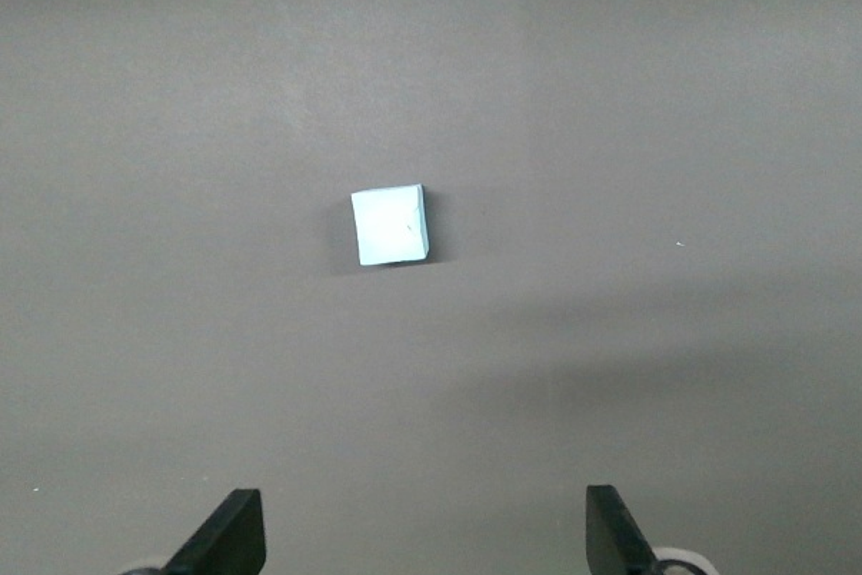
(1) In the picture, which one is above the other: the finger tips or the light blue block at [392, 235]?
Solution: the light blue block at [392, 235]
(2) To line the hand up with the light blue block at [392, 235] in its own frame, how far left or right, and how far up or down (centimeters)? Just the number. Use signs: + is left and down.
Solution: +5.1, -10.2
